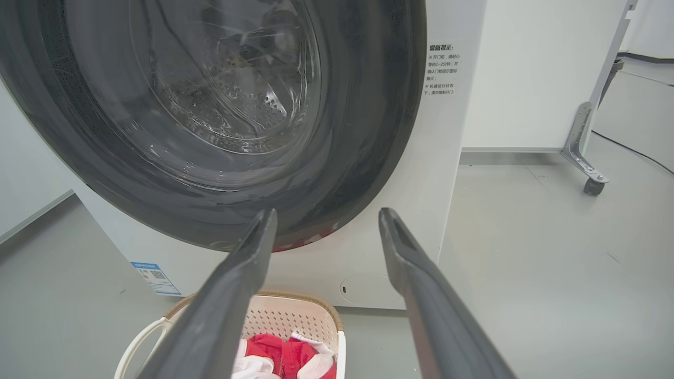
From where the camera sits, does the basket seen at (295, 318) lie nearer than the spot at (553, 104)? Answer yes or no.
yes
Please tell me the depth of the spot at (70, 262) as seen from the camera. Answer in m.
approximately 0.798 metres
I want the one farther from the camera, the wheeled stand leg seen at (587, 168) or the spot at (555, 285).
the wheeled stand leg seen at (587, 168)
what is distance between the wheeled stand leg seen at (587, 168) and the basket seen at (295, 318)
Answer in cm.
approximately 100.7 centimetres
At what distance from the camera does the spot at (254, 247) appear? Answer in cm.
approximately 8.8 centimetres
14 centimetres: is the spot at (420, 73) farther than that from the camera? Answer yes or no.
yes
